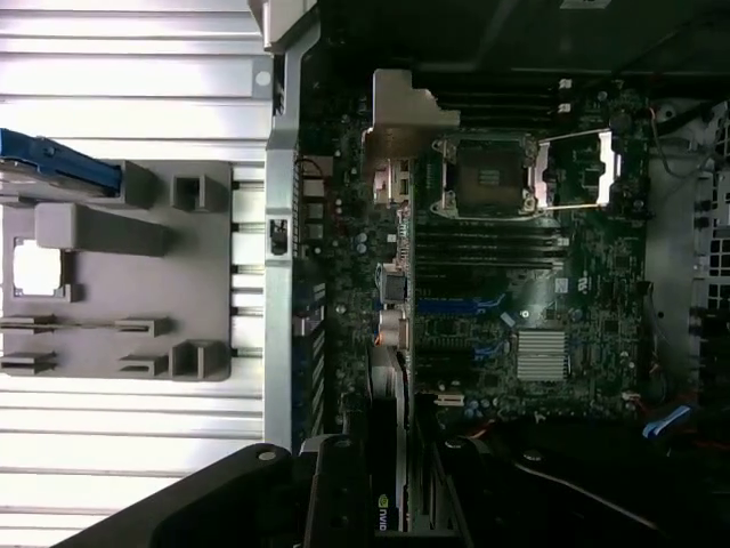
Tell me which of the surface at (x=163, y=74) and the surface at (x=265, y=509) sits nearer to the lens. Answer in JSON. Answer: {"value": "surface at (x=265, y=509)"}
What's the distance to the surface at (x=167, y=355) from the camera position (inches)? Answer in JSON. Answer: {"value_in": 16.7}
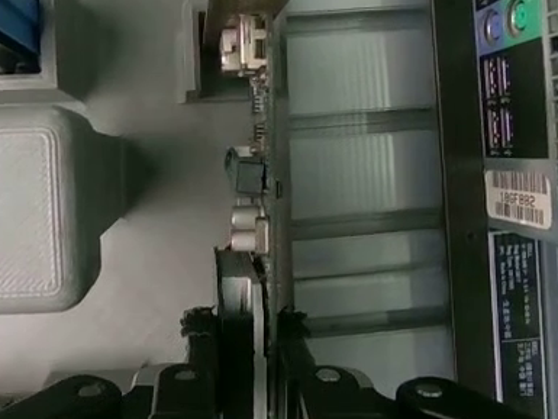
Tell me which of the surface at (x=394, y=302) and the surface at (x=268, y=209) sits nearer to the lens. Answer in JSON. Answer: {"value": "surface at (x=268, y=209)"}
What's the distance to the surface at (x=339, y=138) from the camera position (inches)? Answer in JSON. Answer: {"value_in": 8.9}
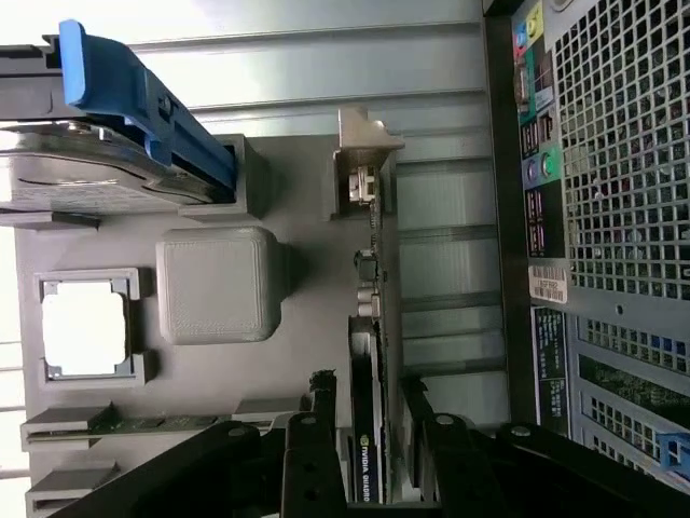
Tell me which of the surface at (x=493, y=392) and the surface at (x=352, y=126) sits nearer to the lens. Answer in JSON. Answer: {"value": "surface at (x=352, y=126)"}
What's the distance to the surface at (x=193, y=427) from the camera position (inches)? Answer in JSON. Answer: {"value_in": 9.1}
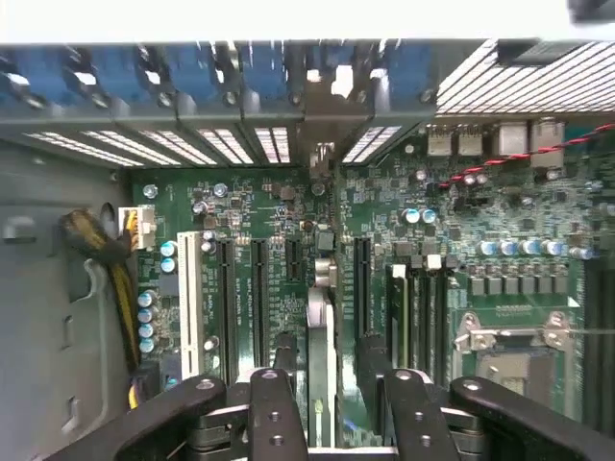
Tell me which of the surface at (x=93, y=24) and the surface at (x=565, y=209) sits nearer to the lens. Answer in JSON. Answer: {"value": "surface at (x=93, y=24)"}
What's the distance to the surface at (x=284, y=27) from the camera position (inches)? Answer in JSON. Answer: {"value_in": 3.0}
